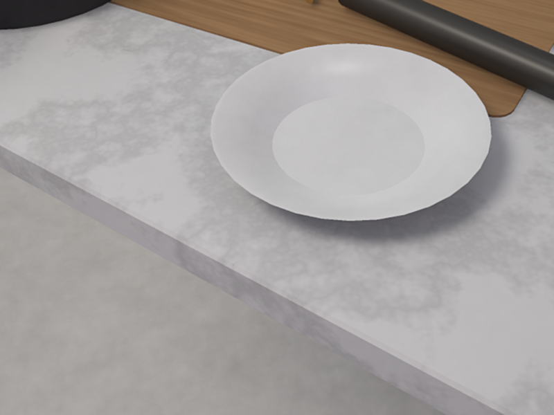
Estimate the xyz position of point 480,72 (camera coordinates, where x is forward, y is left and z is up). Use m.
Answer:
(0.483, -0.133, 0.089)

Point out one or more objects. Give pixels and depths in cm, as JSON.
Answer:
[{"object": "plate", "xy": [350, 132], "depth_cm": 44.2}]

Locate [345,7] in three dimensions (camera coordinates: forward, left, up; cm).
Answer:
(54.7, -5.1, 14.8)

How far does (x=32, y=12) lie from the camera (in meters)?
0.54

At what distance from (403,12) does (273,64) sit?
102mm

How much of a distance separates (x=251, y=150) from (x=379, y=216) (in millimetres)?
94

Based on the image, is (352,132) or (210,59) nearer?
(352,132)

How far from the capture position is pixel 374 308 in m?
0.35

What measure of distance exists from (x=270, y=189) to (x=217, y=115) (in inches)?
2.67

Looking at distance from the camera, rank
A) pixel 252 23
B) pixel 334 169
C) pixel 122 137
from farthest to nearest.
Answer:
pixel 252 23 > pixel 122 137 > pixel 334 169

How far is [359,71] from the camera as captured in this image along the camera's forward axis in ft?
1.55

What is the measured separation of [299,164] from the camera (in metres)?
0.42

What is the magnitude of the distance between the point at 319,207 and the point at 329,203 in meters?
0.01

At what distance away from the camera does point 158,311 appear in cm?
134.3

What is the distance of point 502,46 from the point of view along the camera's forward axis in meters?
0.46

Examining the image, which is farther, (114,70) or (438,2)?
(438,2)

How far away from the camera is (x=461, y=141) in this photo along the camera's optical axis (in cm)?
41.6

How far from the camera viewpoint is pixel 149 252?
56.96 inches
